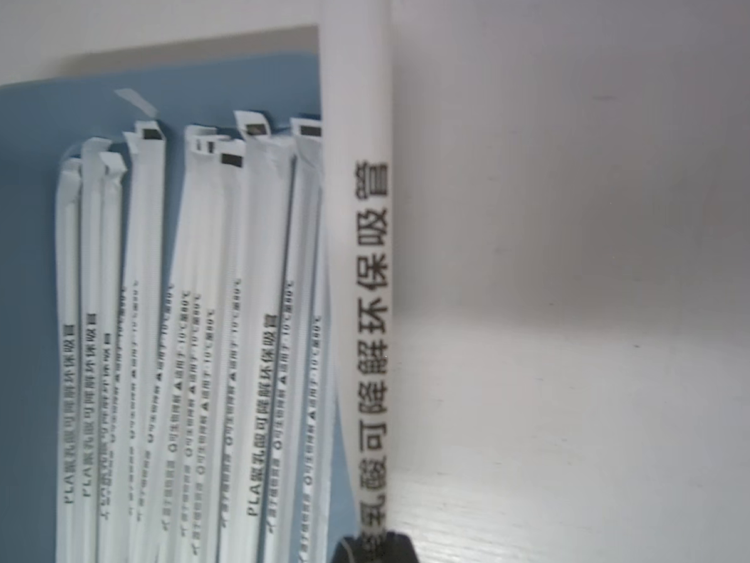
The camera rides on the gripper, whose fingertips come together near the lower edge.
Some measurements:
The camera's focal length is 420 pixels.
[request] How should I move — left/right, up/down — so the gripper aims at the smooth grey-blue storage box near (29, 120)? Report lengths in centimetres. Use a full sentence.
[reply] Aligning the claw with the smooth grey-blue storage box near (29, 120) in the end effector's frame takes 16.1cm left and 7.7cm up.
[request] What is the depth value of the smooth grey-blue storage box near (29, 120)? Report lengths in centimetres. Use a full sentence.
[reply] Looking through the camera, the smooth grey-blue storage box near (29, 120) is about 20.3cm away.
